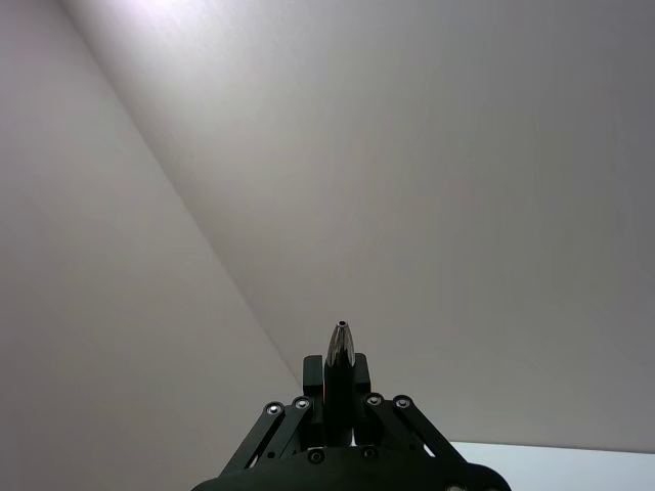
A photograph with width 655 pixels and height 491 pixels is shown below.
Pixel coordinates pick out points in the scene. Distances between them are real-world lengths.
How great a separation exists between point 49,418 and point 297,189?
524 millimetres

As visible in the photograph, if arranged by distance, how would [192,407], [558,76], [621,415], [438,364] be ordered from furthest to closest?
1. [192,407]
2. [438,364]
3. [621,415]
4. [558,76]

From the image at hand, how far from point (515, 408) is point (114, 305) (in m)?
0.670

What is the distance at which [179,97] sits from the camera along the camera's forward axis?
745 mm

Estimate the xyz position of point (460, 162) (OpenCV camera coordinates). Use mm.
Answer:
(157, -101, 484)

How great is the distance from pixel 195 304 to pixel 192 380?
14.5 centimetres

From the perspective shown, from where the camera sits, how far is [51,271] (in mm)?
660

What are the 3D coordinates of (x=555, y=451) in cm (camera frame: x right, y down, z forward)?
(30.4, 27.8, 53.5)

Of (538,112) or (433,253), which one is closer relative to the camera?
(538,112)

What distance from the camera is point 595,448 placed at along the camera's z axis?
50.1 centimetres

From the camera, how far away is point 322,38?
524mm

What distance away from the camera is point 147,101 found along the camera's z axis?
0.810 metres

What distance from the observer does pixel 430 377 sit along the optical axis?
2.140 feet

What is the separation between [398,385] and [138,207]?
59.5 centimetres

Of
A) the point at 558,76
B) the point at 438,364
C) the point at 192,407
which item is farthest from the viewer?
the point at 192,407

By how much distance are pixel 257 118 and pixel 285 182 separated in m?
0.114

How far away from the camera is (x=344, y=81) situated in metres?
0.535

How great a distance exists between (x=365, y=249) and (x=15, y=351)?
55.8 centimetres

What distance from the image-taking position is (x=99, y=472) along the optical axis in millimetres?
629

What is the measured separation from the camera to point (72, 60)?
2.479ft

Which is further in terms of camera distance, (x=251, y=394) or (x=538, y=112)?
(x=251, y=394)

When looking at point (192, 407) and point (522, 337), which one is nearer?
point (522, 337)

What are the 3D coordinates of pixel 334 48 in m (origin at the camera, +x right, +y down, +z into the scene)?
(0.006, -0.257, 0.522)
